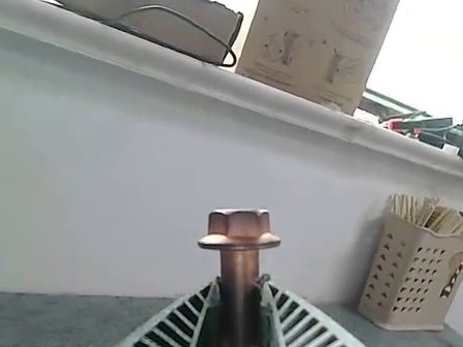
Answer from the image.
Counting pixel columns from the left edge, does the beige lattice basket @ 419,266 come after the middle column? -> yes
Suppose the beige lattice basket @ 419,266 gets flicked horizontally so it leaves the picture as soon as possible. Does it go right or left? -> right
